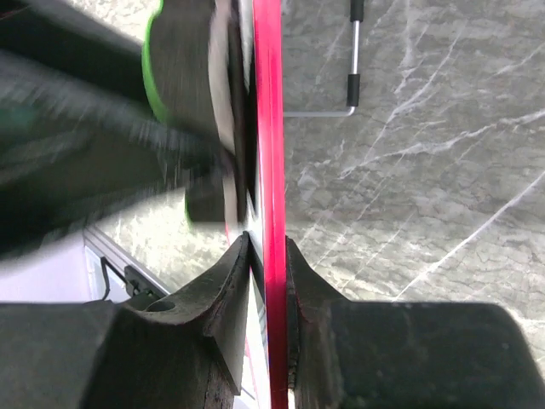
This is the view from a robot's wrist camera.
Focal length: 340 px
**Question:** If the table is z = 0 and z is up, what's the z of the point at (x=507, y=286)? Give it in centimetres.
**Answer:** 0.0

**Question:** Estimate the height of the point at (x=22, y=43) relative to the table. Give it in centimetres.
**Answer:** 23.9

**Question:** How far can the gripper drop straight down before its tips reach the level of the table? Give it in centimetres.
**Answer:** 17.2

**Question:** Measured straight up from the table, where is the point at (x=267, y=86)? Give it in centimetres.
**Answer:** 20.4

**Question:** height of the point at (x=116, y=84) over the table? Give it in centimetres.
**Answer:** 22.1

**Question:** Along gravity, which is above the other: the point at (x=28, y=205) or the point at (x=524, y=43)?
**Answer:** point at (x=28, y=205)

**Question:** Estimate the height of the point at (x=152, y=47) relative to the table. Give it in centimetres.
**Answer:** 23.3

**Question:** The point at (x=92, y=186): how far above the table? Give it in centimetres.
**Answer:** 23.7

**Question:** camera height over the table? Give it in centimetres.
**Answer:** 27.5

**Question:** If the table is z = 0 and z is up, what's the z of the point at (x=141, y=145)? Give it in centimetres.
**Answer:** 23.0

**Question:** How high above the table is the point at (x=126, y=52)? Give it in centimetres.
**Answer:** 22.0

